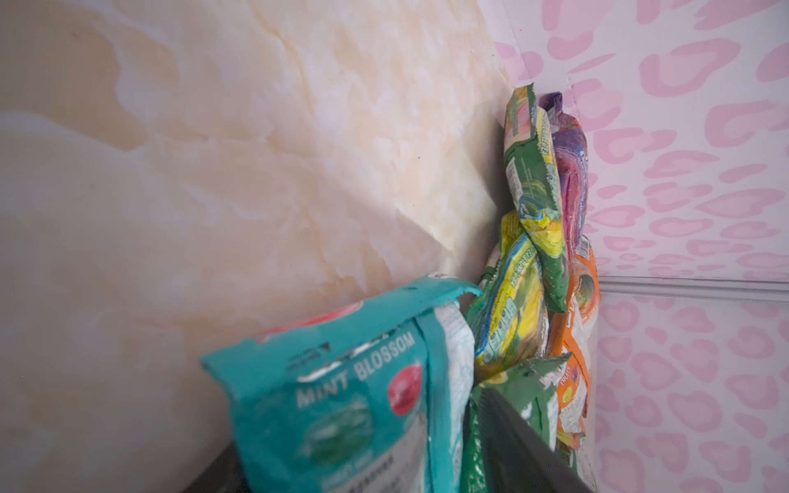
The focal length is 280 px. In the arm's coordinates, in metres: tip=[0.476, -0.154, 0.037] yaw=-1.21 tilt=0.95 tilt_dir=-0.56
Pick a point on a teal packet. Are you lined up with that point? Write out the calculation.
Teal packet: at (341, 383)
Going straight down, the gripper lands at: (385, 401)
Offset right in the image ≈ -0.029 m
Offset up in the image ≈ 0.017 m
Image right, in the arm's axes = (cos(yaw), sin(yaw)) = (cos(-1.21), sin(-1.21)) = (0.353, -0.936)
Image up, in the arm's axes = (-sin(yaw), cos(yaw)) = (0.936, 0.353)
Move = offset right · image right + offset up · image up = -0.029 · (0.353, -0.936) + 0.017 · (0.936, 0.353) = (0.006, 0.033) m
Goal = tip + move = (0.476, -0.154) + (0.006, 0.033) = (0.482, -0.121) m
Distance to move = √(0.006² + 0.033²) = 0.034 m
Lined up (within 0.02 m)? 0.034 ≥ 0.02, so no
